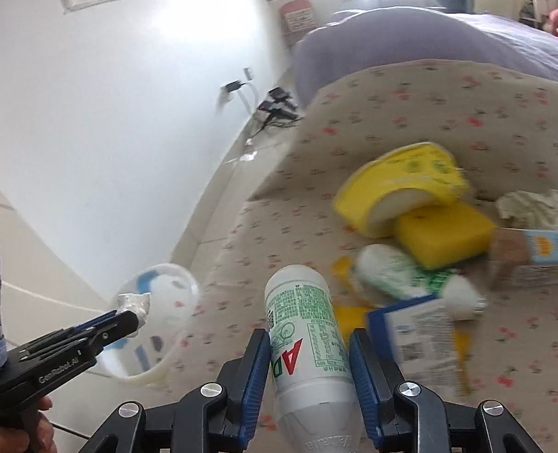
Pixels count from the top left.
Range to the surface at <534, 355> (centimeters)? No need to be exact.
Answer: 14 centimeters
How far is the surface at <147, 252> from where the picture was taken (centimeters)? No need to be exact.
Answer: 74 centimeters
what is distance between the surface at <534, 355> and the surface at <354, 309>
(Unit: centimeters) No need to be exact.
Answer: 17 centimeters
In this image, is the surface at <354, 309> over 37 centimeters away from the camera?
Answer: no
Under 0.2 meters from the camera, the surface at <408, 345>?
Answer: yes
